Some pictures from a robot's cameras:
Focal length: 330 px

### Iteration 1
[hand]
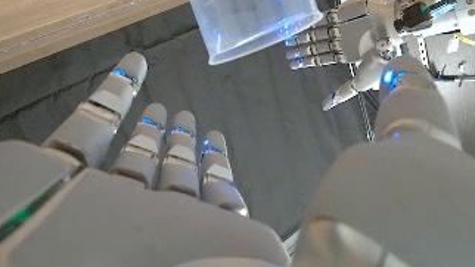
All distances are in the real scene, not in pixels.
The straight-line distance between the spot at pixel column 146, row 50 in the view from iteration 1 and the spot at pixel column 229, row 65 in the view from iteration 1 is 26.1 cm.

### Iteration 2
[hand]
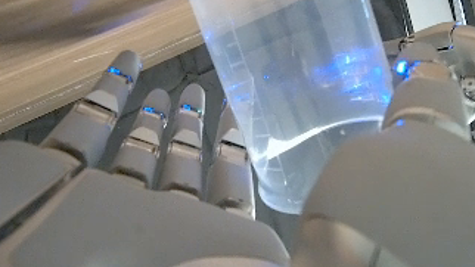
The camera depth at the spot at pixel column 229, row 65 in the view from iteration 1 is 101.3 cm.
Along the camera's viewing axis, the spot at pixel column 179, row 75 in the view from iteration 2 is 82.5 cm out.
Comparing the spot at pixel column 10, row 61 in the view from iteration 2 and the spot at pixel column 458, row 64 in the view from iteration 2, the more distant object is the spot at pixel column 458, row 64 in the view from iteration 2.
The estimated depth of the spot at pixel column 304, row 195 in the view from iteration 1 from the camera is 125.8 cm.
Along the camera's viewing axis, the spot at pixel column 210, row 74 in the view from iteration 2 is 85.7 cm out.
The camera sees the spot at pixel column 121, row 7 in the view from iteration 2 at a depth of 16.0 cm.
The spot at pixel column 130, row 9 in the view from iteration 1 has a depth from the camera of 55.5 cm.
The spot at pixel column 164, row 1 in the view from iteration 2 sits 18.8 cm from the camera.
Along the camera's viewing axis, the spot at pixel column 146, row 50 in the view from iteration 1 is 87.1 cm out.
